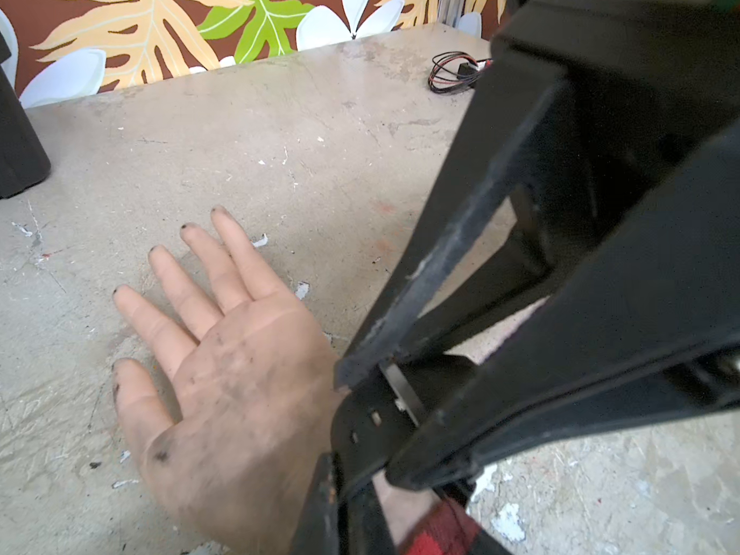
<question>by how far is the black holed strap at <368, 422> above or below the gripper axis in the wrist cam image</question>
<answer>up: 1.7 cm</answer>
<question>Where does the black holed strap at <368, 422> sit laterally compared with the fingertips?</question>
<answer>right: 0.6 cm</answer>
